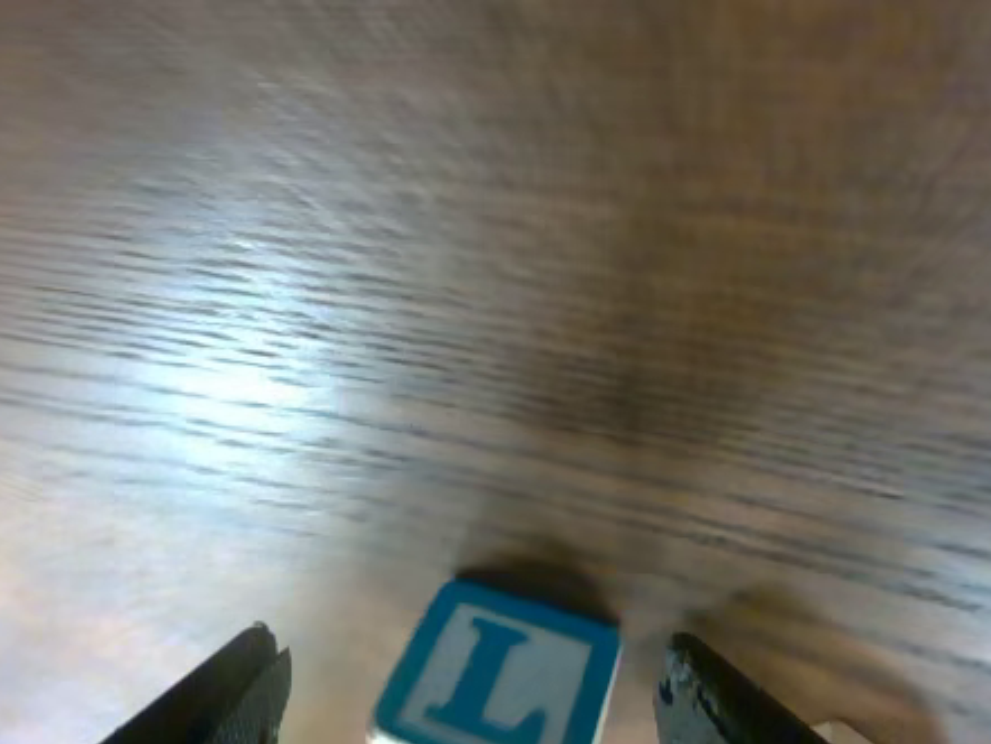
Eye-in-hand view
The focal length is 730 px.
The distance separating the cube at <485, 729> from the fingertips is 0.01 m.
